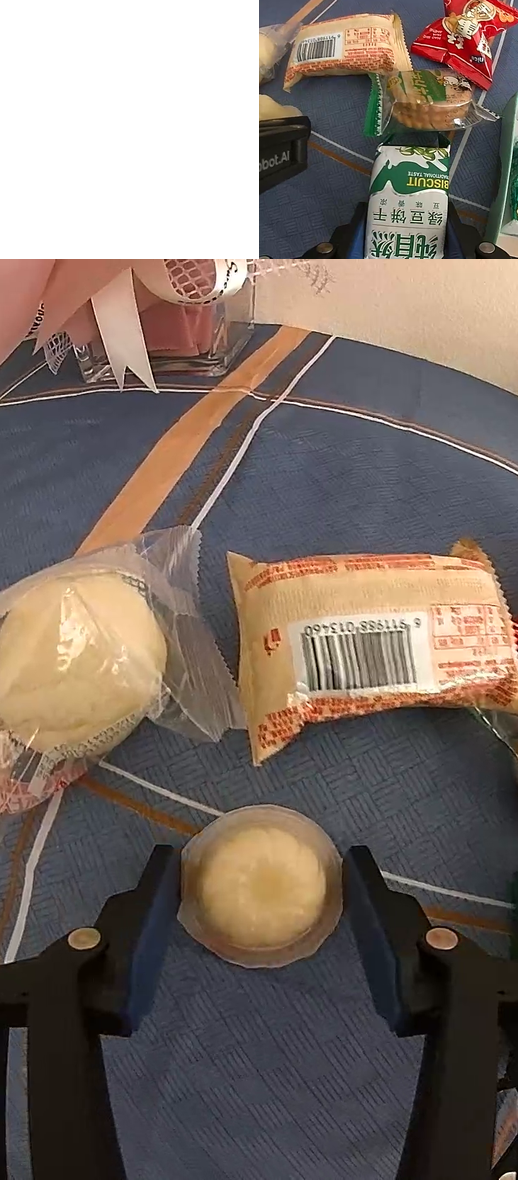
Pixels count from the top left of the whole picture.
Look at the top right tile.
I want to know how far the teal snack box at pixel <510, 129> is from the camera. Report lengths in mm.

108 mm

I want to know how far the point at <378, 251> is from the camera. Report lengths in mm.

91 mm

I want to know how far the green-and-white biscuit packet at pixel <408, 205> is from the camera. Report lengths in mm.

96 mm

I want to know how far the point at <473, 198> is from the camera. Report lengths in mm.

118 mm

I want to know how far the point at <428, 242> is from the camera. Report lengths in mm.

91 mm

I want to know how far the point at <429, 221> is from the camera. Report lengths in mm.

94 mm

